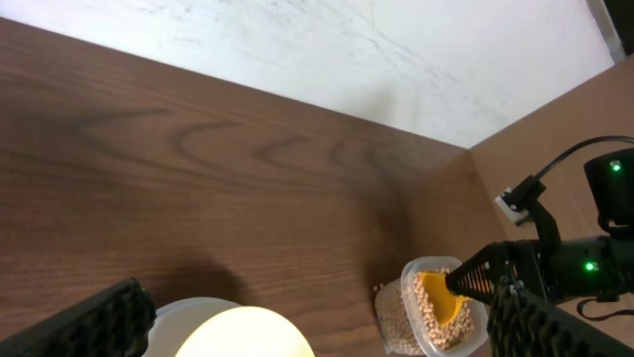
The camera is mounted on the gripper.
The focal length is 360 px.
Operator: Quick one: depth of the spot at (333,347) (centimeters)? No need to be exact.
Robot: around 39 cm
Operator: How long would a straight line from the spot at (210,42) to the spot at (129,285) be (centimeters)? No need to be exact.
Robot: around 36 cm
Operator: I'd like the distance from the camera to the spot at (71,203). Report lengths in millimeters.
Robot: around 288 mm
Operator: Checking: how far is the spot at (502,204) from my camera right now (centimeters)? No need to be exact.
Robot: around 40 cm
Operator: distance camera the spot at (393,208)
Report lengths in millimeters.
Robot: around 592 mm
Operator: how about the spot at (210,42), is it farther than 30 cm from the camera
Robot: yes
